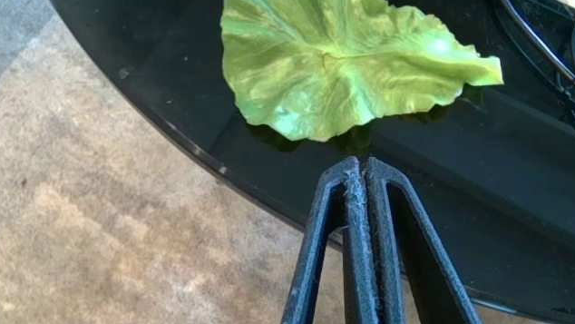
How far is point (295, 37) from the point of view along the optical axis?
34.8cm

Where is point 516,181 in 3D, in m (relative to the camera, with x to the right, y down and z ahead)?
(0.125, 0.011, 0.319)

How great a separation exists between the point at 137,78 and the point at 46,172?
524mm

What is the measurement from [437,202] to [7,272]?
0.641 meters

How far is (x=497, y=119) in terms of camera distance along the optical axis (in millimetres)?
336

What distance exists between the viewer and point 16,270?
2.509 ft

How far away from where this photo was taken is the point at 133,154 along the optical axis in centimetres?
82.2

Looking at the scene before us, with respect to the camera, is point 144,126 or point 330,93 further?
point 144,126

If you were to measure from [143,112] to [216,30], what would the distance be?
0.222 ft

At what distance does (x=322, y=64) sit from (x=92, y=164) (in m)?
0.557

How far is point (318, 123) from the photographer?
333mm

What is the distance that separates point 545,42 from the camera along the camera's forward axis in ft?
1.161

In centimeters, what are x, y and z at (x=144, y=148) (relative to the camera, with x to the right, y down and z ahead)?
(-19.7, -1.7, 82.6)

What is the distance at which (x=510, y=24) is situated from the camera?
360mm

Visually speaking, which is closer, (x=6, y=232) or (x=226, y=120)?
(x=226, y=120)

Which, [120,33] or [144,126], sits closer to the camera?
[120,33]

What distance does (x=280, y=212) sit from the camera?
1.062 ft

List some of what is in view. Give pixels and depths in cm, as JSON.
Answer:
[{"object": "lettuce leaf", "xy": [329, 53], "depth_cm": 34.7}]
